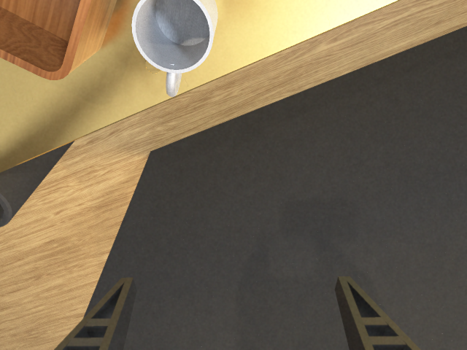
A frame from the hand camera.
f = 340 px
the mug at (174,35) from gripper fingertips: 12.7 inches
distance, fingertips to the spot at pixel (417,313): 15.4 inches
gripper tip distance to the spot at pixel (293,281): 17.0 inches
